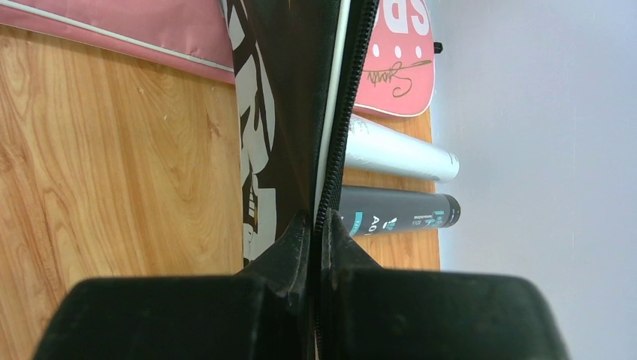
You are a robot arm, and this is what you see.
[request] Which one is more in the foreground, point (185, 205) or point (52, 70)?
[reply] Point (52, 70).
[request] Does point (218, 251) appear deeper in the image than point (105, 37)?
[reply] Yes.
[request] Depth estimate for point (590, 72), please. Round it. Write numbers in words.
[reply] Fifty-one centimetres.
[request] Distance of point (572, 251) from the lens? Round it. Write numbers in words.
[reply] Fifty-eight centimetres.
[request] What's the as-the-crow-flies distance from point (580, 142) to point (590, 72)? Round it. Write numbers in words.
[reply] Eleven centimetres.
